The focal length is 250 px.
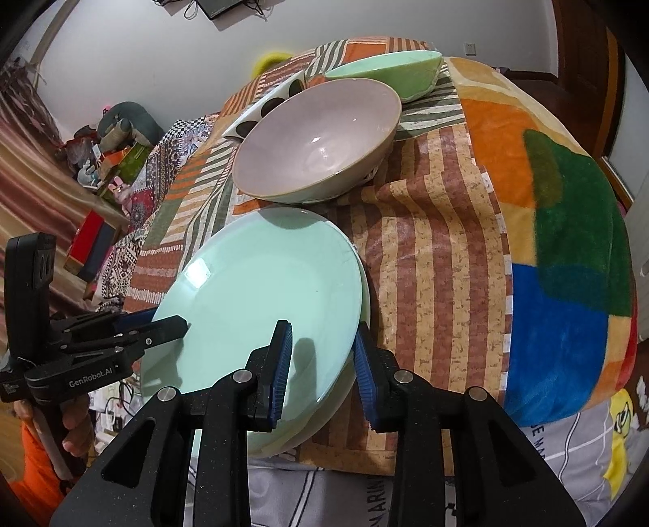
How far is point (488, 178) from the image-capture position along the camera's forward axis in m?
0.109

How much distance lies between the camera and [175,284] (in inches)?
8.28

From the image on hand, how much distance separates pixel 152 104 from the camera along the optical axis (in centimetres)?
116.1

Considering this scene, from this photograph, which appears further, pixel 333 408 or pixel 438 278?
pixel 438 278

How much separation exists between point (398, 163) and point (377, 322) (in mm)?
128

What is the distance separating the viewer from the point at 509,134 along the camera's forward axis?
0.150 metres

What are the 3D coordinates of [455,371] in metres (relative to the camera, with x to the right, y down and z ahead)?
(0.081, 0.061, 0.123)

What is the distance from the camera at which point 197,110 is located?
1.302 m

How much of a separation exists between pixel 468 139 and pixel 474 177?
0.081 m

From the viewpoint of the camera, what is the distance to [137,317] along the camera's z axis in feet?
0.590

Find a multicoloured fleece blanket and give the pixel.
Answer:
(568, 243)

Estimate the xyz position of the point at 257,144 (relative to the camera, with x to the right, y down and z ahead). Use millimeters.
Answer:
(-61, -127, 229)

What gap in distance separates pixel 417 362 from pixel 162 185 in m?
1.060

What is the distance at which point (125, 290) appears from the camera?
649mm

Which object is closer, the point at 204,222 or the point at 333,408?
the point at 333,408

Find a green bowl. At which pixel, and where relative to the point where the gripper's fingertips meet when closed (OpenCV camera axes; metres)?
(389, 69), offset (0.065, -0.221, 0.040)

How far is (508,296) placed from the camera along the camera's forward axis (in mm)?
117

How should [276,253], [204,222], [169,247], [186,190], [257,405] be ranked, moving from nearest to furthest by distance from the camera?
[257,405]
[276,253]
[204,222]
[169,247]
[186,190]

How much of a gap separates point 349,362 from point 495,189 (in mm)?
156
